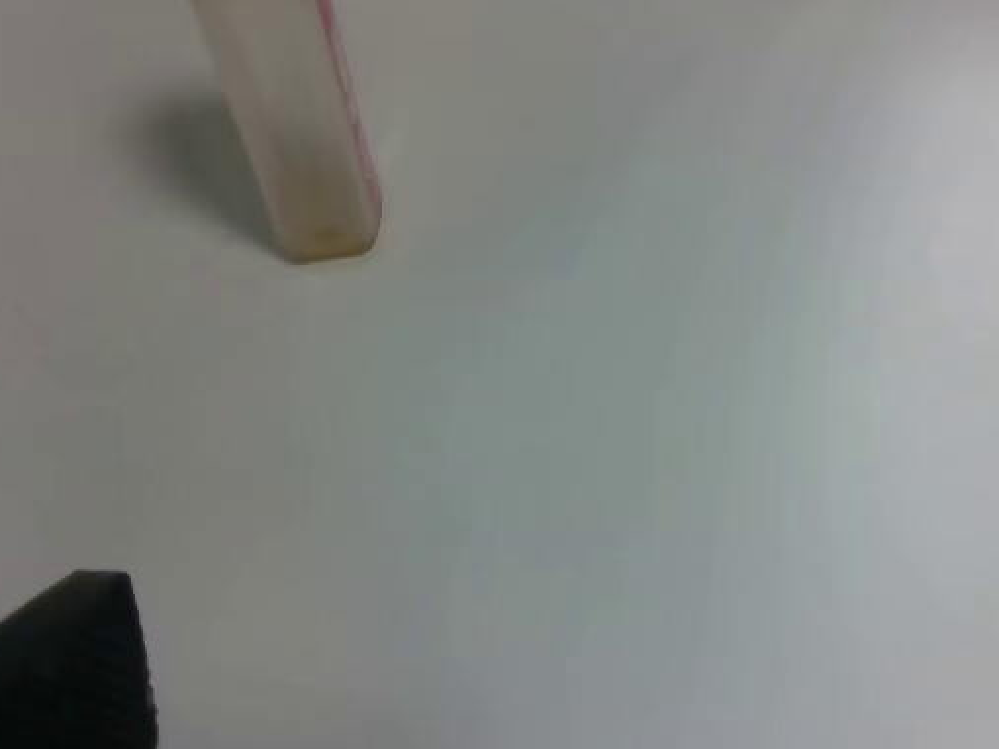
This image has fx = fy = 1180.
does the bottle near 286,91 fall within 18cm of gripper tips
No.
